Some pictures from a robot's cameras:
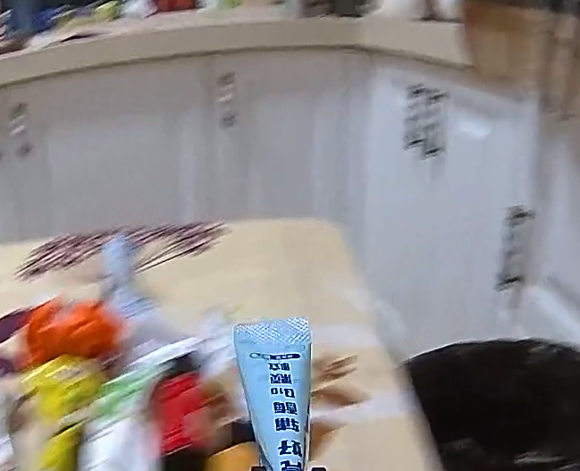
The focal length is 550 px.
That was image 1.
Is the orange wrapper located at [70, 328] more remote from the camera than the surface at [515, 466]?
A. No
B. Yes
A

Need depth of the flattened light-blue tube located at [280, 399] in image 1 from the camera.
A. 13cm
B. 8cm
A

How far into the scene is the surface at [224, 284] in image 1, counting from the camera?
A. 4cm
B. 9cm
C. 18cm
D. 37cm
D

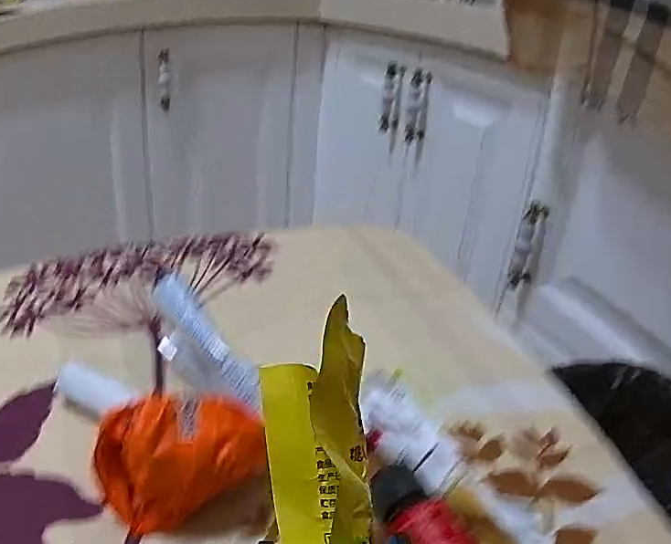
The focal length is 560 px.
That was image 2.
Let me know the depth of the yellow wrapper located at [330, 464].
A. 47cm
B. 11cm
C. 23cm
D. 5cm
B

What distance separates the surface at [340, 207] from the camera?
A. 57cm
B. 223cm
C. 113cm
C

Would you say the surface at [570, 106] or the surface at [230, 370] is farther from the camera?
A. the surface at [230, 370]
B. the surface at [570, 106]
B

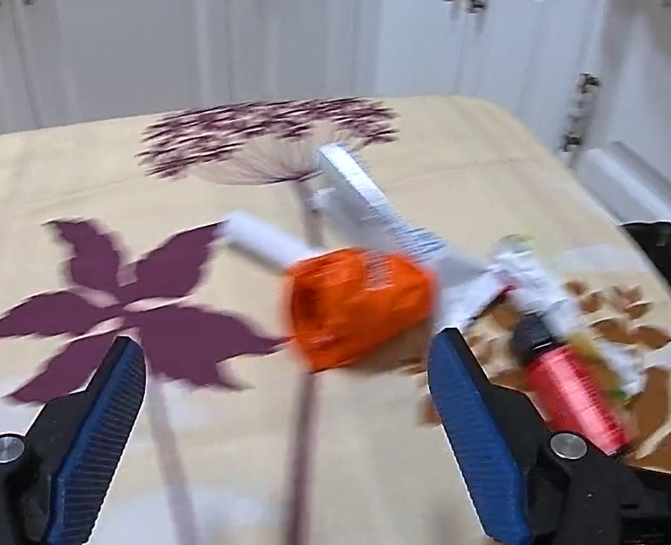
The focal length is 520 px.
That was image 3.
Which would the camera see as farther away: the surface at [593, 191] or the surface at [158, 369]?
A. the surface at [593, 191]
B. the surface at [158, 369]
A

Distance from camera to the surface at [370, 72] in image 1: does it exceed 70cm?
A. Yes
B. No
A

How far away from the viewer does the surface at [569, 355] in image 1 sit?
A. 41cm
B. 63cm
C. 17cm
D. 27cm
A

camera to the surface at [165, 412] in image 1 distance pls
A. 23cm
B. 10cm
A

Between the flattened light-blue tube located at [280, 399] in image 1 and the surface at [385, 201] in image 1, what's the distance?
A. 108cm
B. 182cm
A

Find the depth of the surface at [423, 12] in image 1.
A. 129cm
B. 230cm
A

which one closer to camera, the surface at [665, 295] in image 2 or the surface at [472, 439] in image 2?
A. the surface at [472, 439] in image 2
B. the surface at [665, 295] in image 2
A

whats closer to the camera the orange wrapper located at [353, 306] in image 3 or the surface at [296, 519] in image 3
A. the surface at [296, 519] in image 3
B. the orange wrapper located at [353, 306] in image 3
A

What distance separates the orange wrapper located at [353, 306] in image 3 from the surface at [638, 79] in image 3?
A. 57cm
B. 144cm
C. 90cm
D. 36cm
A

